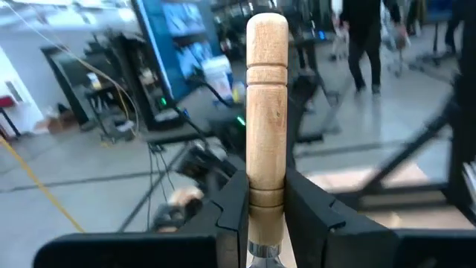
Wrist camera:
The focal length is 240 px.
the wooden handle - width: 1.5 centimeters
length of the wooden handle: 9.1 centimeters
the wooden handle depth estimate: 9.1 centimeters
